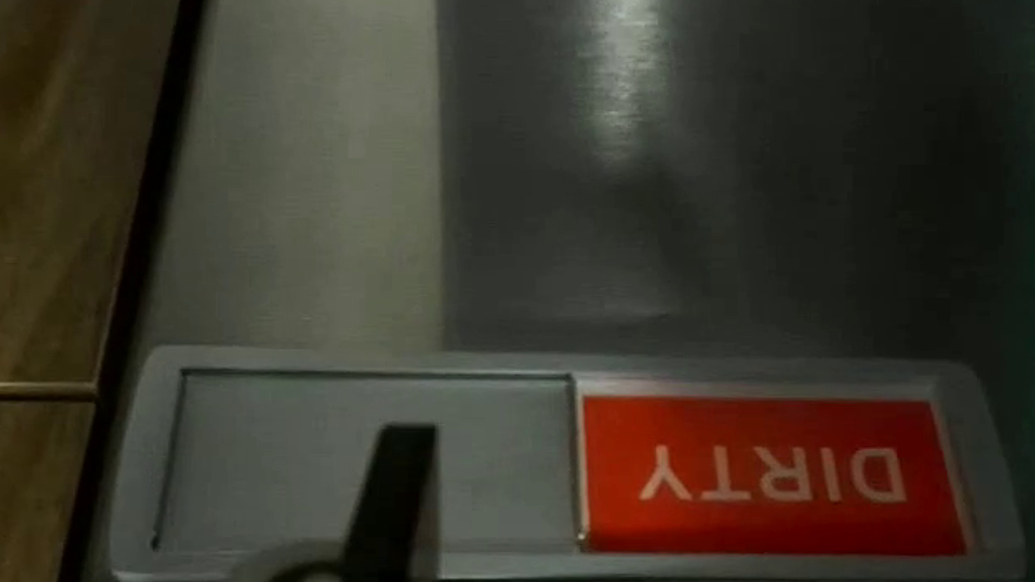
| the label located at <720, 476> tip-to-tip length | 7.6 cm |
